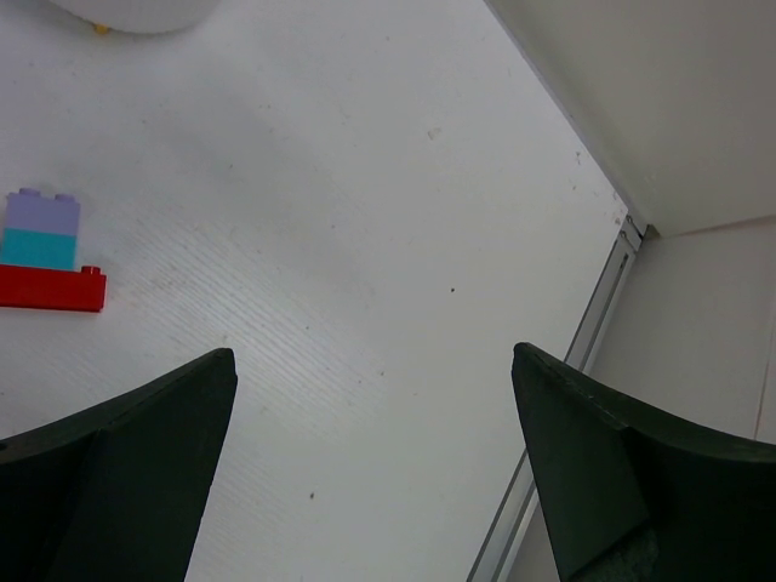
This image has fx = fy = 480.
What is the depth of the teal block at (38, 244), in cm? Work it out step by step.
Physical size ≈ 1.9 cm
Opposite edges: (36, 267), (40, 232)
Size in pixels = sqrt((40 - 36)^2 + (267 - 232)^2) = 35 px
Distance from the camera = focal length * physical size / size in pixels = 480 * 1.9 / 35 = 26.1 cm
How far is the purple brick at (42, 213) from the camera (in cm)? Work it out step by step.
Physical size ≈ 1.8 cm
Opposite edges: (40, 232), (44, 198)
Size in pixels = sqrt((44 - 40)^2 + (232 - 198)^2) = 34 px
Distance from the camera = focal length * physical size / size in pixels = 480 * 1.8 / 34 = 25.4 cm
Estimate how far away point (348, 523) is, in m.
0.361
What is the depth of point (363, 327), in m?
0.386
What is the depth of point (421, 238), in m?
0.428
